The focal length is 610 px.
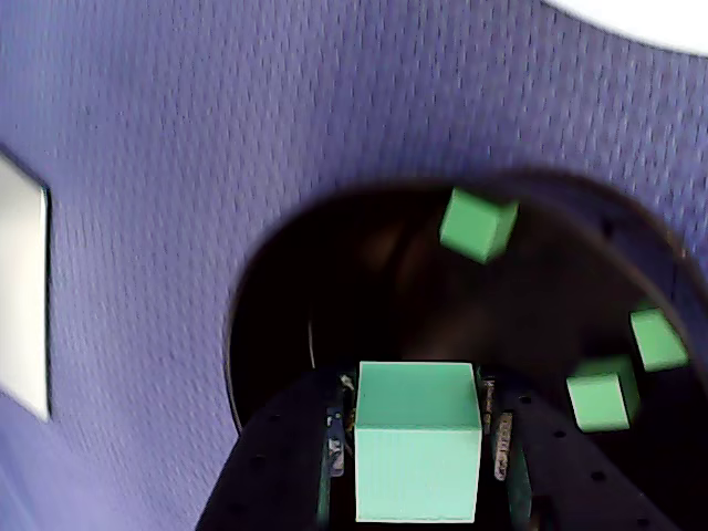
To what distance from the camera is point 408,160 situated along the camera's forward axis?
0.288m

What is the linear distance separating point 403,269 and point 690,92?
6.56 inches

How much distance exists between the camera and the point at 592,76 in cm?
23.5

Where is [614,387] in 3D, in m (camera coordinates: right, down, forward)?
(0.096, 0.056, 0.250)

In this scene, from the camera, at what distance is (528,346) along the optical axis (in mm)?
287

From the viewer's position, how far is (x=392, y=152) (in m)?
0.291

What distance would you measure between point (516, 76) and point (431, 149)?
0.179 feet

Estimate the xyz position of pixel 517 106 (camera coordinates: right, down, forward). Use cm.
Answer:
(5.2, -6.8, 25.6)

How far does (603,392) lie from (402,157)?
0.476 ft

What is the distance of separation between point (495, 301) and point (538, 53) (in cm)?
12.0

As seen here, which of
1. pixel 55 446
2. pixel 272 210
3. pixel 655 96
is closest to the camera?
pixel 655 96

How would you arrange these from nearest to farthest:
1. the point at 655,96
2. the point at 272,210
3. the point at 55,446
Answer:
1. the point at 655,96
2. the point at 272,210
3. the point at 55,446

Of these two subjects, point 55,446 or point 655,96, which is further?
point 55,446

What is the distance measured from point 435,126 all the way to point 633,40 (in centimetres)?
10.3

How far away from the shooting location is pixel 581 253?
0.259 meters

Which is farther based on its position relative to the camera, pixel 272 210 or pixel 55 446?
pixel 55 446

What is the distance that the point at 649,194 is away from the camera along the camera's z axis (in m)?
0.238

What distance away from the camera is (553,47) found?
9.40 inches

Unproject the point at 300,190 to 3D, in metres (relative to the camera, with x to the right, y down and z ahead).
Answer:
(-0.053, -0.038, 0.324)

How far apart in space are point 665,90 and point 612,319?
10.5 cm

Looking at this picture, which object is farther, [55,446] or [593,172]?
[55,446]

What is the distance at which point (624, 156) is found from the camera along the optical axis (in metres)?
0.240

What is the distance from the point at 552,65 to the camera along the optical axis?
0.242 metres
